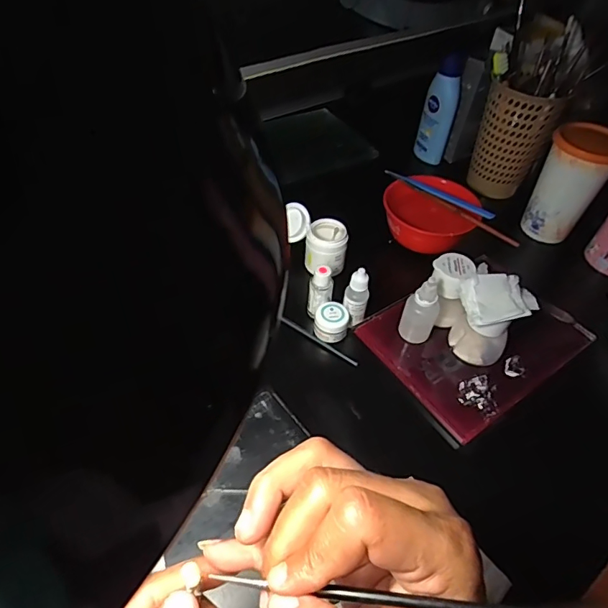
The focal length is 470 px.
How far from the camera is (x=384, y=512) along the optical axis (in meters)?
0.167

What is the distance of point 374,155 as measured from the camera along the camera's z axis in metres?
0.684

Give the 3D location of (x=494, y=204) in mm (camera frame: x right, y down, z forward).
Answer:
(268, -141, 662)

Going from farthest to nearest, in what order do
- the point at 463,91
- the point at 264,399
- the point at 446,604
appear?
the point at 463,91, the point at 264,399, the point at 446,604

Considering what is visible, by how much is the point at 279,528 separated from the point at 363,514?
0.043m

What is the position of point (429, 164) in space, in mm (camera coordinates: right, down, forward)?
(186, -206, 697)

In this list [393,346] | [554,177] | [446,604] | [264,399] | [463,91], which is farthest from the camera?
[463,91]

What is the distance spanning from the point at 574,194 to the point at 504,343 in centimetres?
21.3

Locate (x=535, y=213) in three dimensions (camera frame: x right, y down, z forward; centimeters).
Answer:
(28.1, -10.9, 56.8)

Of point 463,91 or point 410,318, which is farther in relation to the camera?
point 463,91

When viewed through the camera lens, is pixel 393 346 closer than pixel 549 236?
Yes

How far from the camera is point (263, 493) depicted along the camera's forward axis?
0.199 metres

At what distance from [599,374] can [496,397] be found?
0.140 meters

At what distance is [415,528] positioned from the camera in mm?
168

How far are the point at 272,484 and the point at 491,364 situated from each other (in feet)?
1.000

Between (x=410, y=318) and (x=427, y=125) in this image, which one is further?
(x=427, y=125)

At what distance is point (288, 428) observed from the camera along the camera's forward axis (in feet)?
1.267

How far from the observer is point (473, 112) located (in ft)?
2.051

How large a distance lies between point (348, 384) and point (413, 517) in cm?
25.8

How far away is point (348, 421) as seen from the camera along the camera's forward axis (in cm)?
40.8

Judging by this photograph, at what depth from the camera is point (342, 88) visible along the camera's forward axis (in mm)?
803

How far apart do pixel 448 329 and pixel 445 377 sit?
0.053 m

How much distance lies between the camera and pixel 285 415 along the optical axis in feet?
1.303
